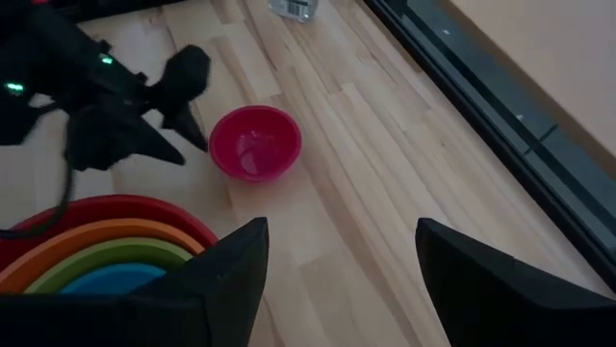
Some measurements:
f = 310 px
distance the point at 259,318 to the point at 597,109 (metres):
0.56
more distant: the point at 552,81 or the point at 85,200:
point at 552,81
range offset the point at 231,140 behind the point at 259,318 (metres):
0.08
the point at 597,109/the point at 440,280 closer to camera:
point at 440,280
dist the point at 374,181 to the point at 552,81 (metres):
0.34
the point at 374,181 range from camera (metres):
0.44
